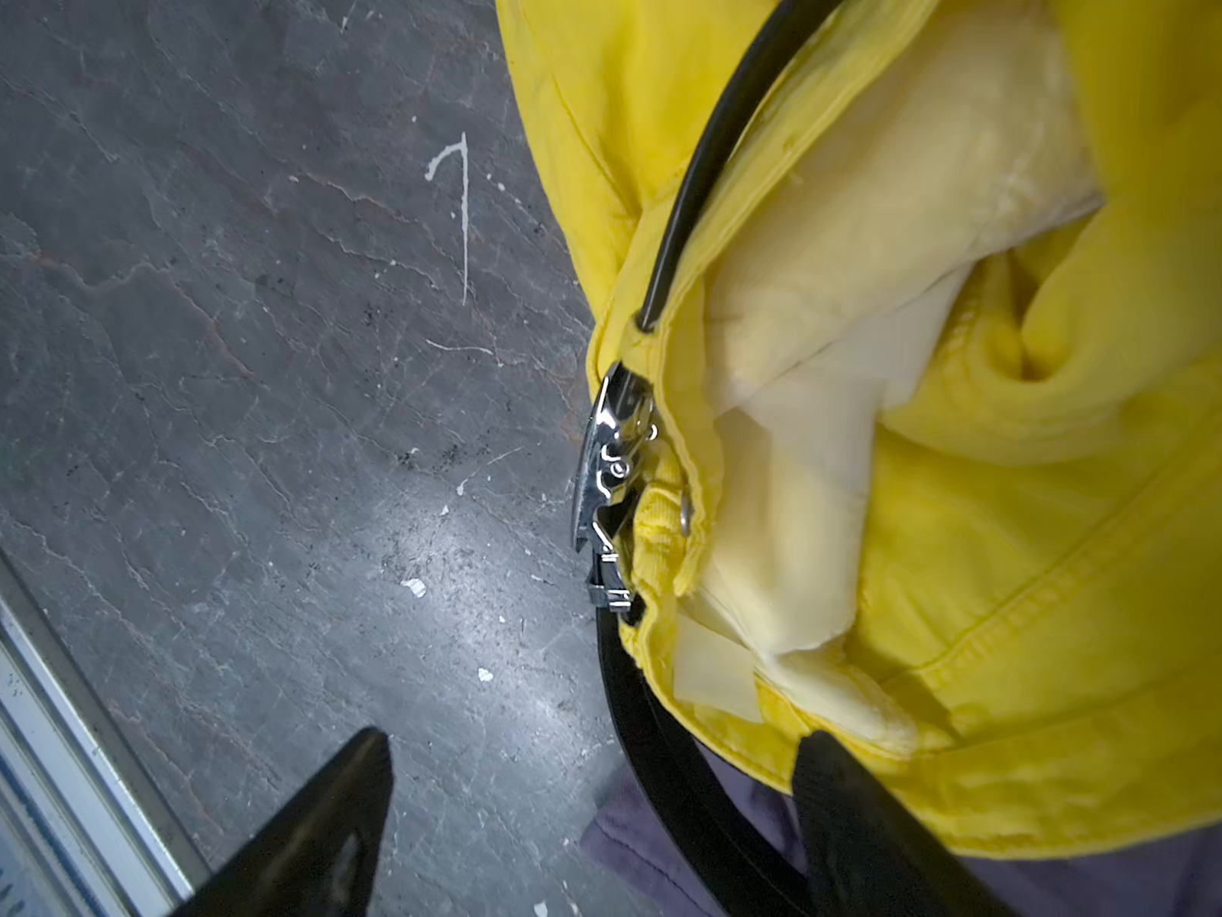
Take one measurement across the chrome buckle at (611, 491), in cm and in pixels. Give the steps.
Real size ≈ 8.1 cm
Opposite edges: (596, 607), (628, 369)
Size in the image = √((628 - 596)² + (607 - 369)²) = 240 px
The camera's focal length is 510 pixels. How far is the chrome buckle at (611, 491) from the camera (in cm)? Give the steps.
Depth = focal length · real size / size in the image = 510 · 8.1 / 240 = 17.2 cm
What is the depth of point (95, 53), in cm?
26.0
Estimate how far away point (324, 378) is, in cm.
25.0
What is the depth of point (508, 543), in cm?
24.0
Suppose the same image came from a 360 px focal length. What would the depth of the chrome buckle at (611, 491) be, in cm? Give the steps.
Depth = focal length · real size / size in the image = 360 · 8.1 / 240 = 12.2 cm
